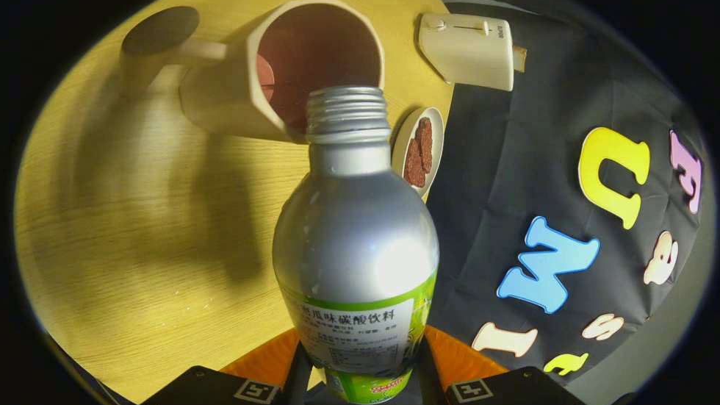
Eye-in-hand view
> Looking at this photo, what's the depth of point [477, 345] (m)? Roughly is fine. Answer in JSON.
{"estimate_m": 0.66}
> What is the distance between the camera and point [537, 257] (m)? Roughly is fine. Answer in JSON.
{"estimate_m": 0.57}
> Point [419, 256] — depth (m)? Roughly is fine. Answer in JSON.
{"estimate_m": 0.07}
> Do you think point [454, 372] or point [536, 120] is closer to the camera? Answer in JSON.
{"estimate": "point [454, 372]"}
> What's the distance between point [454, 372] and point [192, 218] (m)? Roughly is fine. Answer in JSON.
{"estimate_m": 0.22}
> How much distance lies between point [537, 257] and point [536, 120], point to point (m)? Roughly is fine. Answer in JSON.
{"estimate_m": 0.48}
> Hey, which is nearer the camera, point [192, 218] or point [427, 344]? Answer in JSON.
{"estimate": "point [427, 344]"}
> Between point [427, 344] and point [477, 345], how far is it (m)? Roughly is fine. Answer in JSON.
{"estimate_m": 0.86}
